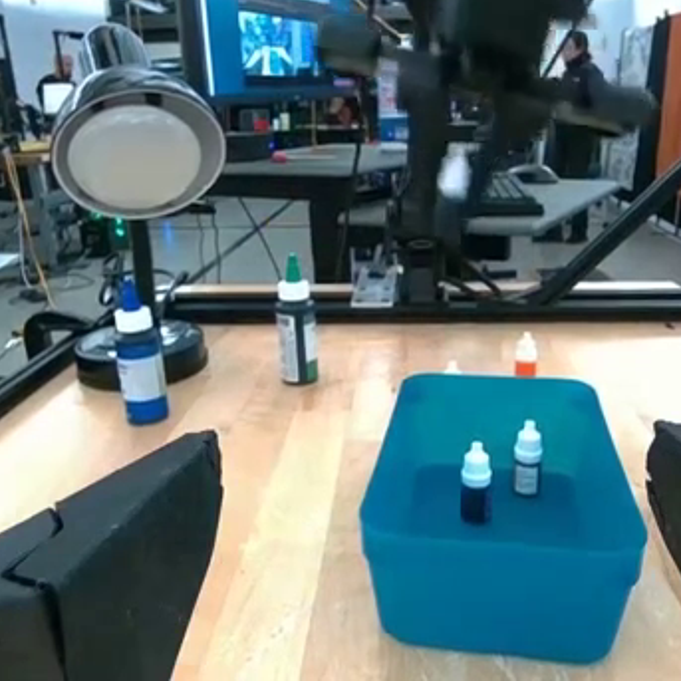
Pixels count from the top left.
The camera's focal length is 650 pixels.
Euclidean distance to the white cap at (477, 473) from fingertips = 11 inches.
